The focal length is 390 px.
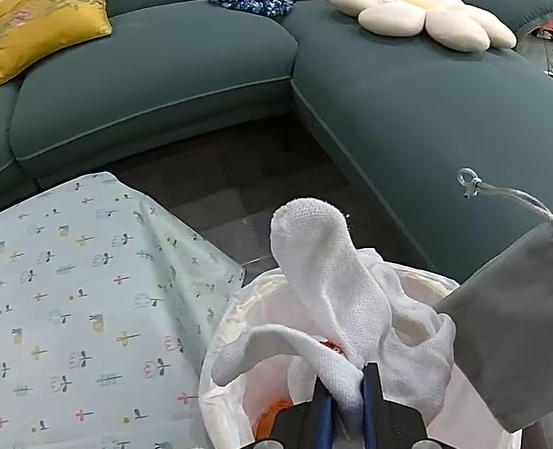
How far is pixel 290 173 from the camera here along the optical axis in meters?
1.111

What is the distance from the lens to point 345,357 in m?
0.106

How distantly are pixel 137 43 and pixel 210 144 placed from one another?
438 millimetres

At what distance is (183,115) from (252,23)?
29.8cm

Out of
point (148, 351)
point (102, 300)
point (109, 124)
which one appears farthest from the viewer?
point (109, 124)

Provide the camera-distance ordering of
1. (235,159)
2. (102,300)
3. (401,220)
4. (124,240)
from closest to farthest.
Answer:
(102,300)
(124,240)
(401,220)
(235,159)

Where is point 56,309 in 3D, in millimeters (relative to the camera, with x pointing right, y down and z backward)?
(-221, 74, -333)

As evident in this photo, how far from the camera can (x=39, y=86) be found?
734 mm

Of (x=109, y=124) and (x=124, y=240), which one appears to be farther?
(x=109, y=124)

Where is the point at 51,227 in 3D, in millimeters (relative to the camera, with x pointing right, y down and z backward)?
(-268, -5, -402)

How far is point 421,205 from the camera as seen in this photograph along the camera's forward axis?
56.1cm

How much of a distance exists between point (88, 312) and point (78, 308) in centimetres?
1.4

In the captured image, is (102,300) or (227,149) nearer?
(102,300)

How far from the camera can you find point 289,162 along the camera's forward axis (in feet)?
3.740

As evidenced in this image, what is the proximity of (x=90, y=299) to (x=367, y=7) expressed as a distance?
87.4 cm

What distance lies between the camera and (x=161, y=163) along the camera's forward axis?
1122 mm

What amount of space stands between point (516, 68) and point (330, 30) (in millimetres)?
477

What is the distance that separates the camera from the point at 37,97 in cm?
71.6

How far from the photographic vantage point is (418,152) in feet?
1.904

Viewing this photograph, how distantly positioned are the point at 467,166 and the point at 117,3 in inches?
43.90

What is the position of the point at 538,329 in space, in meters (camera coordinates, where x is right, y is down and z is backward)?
(0.105, 0.040, -0.126)

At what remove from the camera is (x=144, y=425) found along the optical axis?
0.265 m

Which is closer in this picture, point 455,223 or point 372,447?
point 372,447
